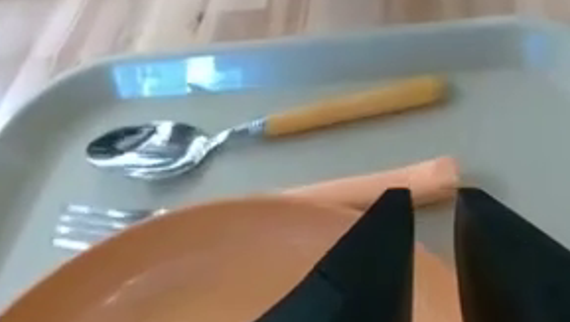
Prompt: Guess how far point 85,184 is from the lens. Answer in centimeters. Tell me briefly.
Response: Seen from the camera, point 85,184 lies at a depth of 37.9 centimeters.

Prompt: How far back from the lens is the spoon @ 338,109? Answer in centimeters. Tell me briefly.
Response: The camera sees the spoon @ 338,109 at a depth of 34.3 centimeters.

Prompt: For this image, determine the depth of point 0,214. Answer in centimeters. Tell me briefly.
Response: Looking through the camera, point 0,214 is about 37.6 centimeters away.

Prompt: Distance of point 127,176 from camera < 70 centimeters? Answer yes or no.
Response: yes

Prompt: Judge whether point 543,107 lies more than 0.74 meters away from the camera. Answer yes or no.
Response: no

